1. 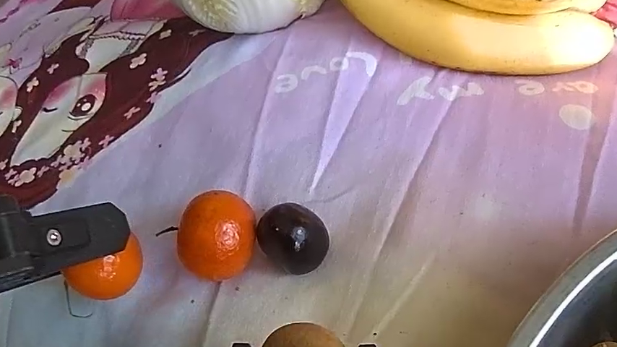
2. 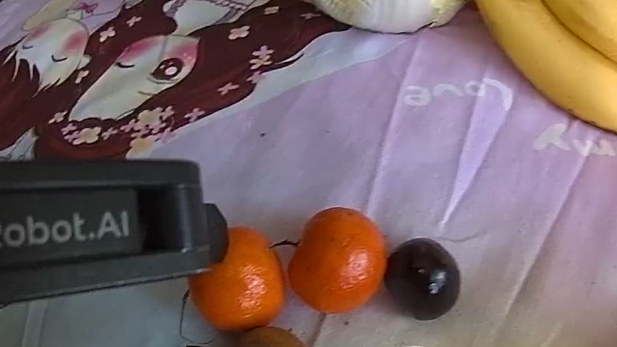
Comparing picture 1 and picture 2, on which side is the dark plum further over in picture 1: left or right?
Left
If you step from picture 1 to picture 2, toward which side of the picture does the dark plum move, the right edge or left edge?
Right edge
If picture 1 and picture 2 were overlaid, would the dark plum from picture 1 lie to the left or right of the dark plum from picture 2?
Left
